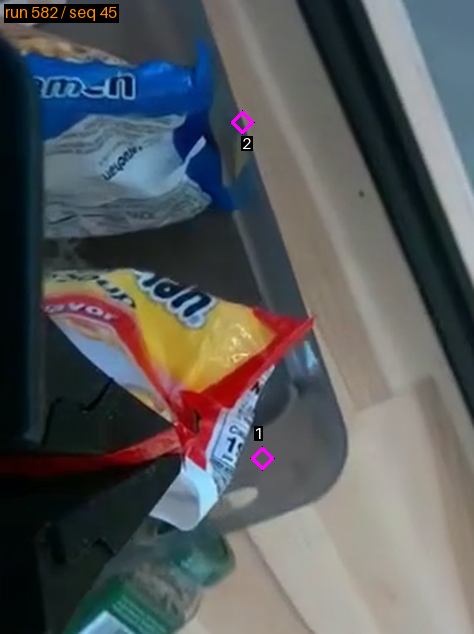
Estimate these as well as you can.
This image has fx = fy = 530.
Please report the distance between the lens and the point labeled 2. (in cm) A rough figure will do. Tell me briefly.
26 cm from the camera.
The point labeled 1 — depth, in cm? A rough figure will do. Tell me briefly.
Roughly 27 cm from the viewpoint.
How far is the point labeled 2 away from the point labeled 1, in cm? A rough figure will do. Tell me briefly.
About 16 cm.
